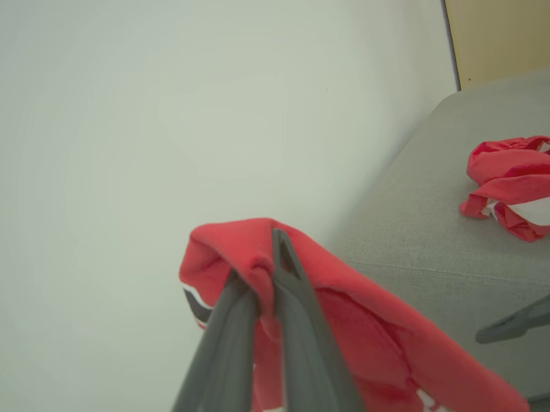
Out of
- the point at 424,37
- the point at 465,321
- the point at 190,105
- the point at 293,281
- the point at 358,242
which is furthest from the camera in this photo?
the point at 424,37

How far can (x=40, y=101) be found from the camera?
323 millimetres

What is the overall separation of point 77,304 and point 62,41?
1.125 ft

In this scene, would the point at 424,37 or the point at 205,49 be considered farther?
the point at 424,37

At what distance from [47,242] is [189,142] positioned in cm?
24.3

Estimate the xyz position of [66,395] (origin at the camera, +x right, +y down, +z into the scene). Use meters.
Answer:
(-0.272, 0.248, 0.350)

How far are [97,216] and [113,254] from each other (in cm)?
5.8

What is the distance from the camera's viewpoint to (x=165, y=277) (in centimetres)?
44.3

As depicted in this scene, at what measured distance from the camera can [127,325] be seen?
0.40 meters

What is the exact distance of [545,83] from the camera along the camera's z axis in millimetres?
737

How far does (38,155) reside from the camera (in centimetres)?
32.6

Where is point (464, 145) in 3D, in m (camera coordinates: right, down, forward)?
(0.436, -0.139, 0.637)

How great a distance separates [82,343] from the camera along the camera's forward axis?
0.36 metres

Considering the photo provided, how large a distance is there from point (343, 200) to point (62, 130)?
0.64 meters

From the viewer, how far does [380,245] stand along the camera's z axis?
505mm

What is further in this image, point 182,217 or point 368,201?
point 368,201

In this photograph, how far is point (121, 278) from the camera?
0.40 m

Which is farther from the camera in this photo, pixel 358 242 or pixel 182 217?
pixel 358 242

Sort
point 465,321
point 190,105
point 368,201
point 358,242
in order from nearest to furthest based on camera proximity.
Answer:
point 465,321
point 190,105
point 358,242
point 368,201

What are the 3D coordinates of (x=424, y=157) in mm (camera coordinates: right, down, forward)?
(369, -120, 686)

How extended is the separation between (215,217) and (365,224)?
302 mm

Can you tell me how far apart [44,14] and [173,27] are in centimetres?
17.7

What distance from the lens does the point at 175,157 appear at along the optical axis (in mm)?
450
